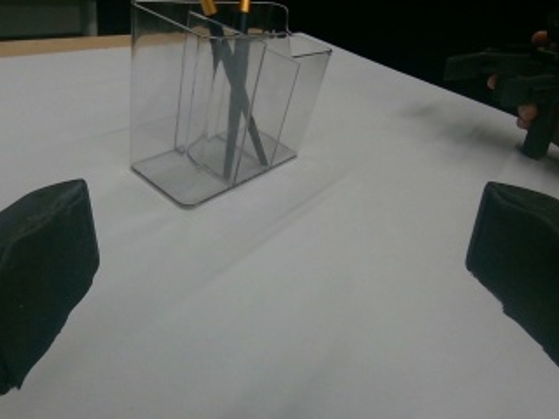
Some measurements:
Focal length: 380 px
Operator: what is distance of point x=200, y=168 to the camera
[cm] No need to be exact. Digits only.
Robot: 22
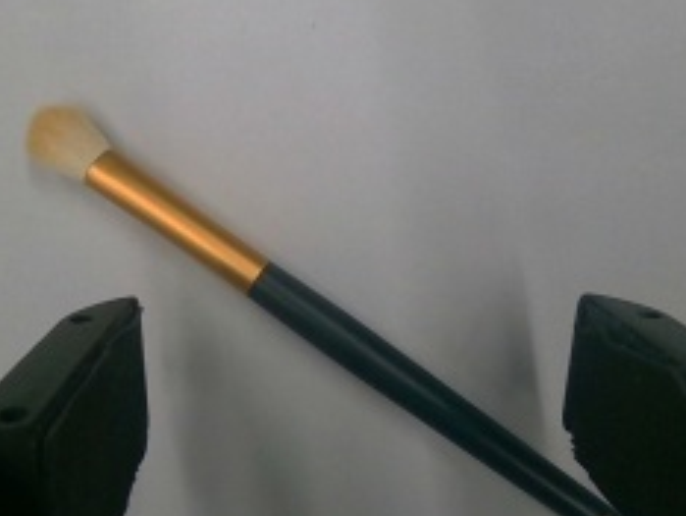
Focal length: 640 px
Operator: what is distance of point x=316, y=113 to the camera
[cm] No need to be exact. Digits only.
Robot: 12
